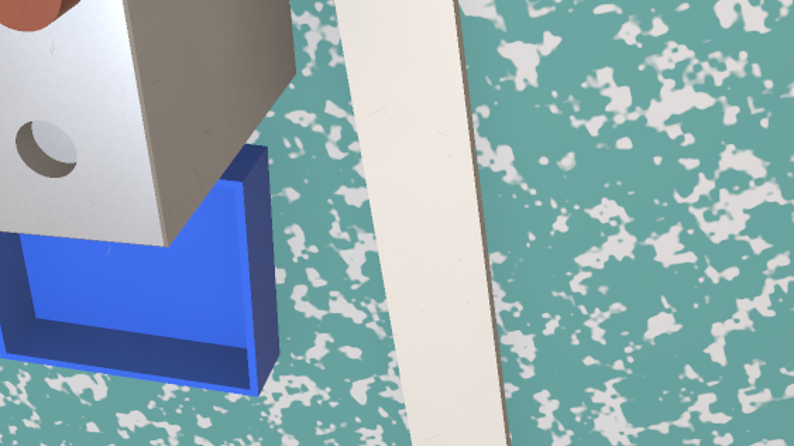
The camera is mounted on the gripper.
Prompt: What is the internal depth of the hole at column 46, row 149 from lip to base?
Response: About 0.5cm.

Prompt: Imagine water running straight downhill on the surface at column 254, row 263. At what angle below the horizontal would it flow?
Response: About 88 deg.

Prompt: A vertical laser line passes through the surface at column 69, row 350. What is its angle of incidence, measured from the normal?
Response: About 90 deg.

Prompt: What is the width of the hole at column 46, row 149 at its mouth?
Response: About 1.1cm.

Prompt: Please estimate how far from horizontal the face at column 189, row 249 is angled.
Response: About 0 deg.

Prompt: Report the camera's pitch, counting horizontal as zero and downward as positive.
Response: About 55 deg.

